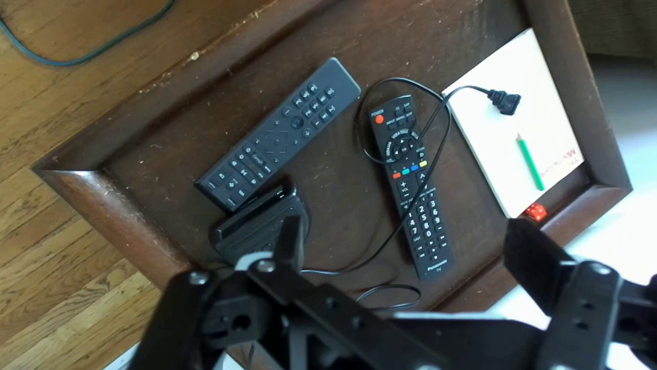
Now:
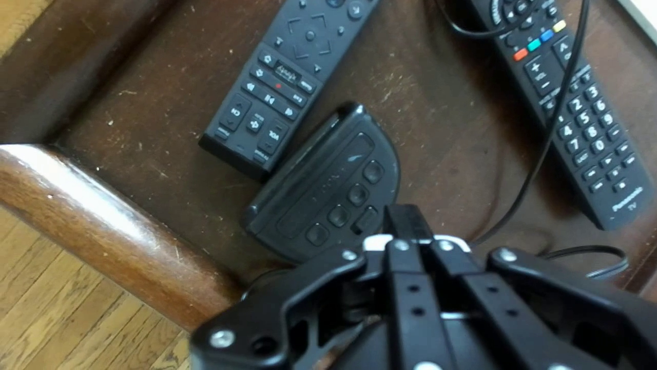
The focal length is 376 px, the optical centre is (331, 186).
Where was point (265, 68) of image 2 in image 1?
[246, 154]
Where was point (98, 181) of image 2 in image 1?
[127, 196]
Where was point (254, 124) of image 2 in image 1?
[231, 184]
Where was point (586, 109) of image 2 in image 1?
[426, 212]
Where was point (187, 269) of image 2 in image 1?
[171, 259]
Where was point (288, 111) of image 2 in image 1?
[253, 181]
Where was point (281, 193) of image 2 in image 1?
[238, 232]
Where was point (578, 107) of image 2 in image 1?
[421, 210]
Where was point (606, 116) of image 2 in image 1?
[437, 218]
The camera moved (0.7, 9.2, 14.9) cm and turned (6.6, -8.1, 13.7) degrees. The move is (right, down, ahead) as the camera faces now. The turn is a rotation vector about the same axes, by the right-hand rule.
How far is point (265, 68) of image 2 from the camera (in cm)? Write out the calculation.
In image 1: (246, 154)
Lens distortion: small
Without the rotation = (246, 154) rotated by (-6.6, 8.1, -13.7) degrees = (300, 212)
Disparity in y = 212 - 68 = 144 px
Pixels from centre = 212 - 186 = 26 px
Depth = (focal length * move down - pixels from centre * move ahead) / disparity = (376 * 9.2 - 26 * 14.9) / 144 = (3459.2 - 387.4) / 144 = 3071.8 / 144 = 21.3 cm
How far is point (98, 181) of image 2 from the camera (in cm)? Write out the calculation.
In image 1: (127, 196)
Lens distortion: small
Without the rotation = (127, 196) rotated by (-6.6, 8.1, -13.7) degrees = (201, 277)
Disparity in x = 201 - 98 = 103 px
Pixels from centre = 201 - 331 = -130 px
Depth = (focal length * move right - pixels from centre * move ahead) / disparity = (376 * 0.7 - (-130) * 14.9) / 103 = (263.2 - (-1937)) / 103 = 2200.2 / 103 = 21.4 cm
